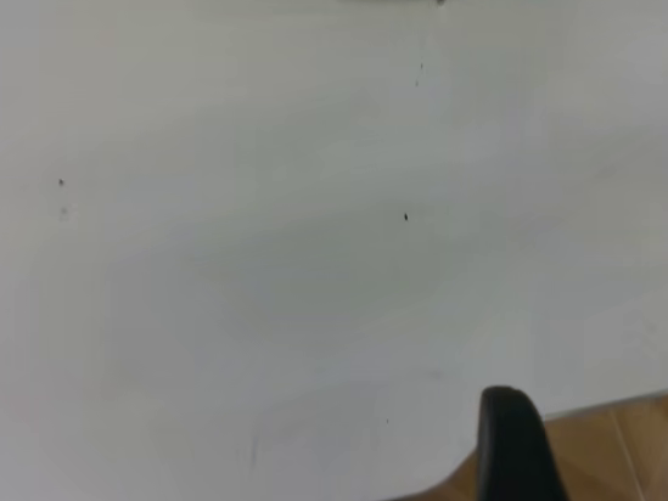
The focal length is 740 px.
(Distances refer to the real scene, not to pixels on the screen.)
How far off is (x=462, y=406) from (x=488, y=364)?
0.094 feet

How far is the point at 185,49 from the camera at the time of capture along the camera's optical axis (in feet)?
1.686

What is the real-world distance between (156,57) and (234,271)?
0.544 ft

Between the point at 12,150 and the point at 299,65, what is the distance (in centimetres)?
19.3

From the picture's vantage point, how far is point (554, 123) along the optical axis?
476 millimetres

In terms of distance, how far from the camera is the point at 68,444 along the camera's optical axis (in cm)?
41.8

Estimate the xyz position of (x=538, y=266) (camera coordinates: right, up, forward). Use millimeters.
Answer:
(122, -10, 440)

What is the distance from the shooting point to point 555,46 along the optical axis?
1.632 ft

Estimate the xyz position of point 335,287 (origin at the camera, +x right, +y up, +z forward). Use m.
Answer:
(0.001, -0.022, 0.443)

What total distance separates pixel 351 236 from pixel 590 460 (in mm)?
912

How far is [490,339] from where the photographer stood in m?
0.425

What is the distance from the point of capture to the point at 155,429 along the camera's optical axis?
418 millimetres

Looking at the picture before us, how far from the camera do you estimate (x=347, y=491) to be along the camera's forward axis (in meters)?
0.399

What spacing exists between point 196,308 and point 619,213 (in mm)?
261

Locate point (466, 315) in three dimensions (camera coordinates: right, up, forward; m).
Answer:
(0.077, -0.038, 0.431)

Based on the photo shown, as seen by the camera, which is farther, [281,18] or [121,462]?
[281,18]

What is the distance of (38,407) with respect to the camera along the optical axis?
42.7 cm

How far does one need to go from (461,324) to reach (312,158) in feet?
0.467

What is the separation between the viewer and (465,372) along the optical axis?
0.419 meters
